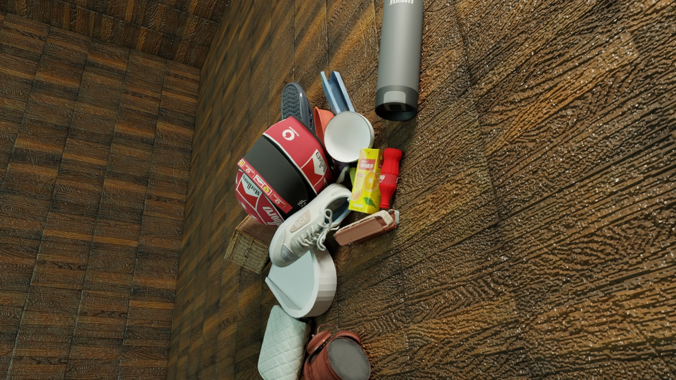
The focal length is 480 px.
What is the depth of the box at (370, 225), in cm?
100.5
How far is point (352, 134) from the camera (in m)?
1.056
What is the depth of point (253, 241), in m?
1.312
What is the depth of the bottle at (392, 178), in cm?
96.3
